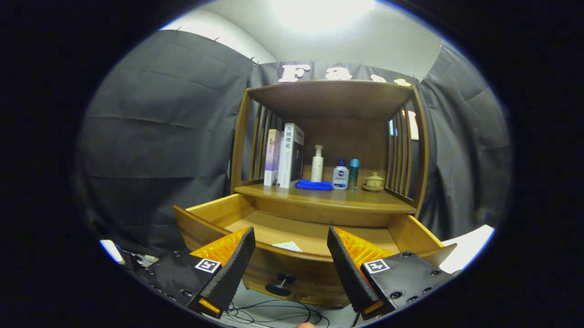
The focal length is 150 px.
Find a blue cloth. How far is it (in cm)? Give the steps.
Position in the image: (305, 185)
Endpoints: (297, 183), (332, 186)
Span in the image = √((332 - 297)² + (186 - 183)²) = 35 px
True span ≈ 12.9 cm
Depth = focal length · true span / span in the image = 150 · 12.9 / 35 = 55.3 cm
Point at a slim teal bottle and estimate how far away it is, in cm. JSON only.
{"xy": [353, 171], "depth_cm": 56.1}
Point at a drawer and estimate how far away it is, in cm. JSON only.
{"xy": [280, 263], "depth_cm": 16.5}
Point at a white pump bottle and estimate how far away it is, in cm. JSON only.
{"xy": [317, 160], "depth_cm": 59.7}
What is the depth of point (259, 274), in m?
0.179
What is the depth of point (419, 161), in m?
0.284
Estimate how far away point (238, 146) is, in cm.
44.3
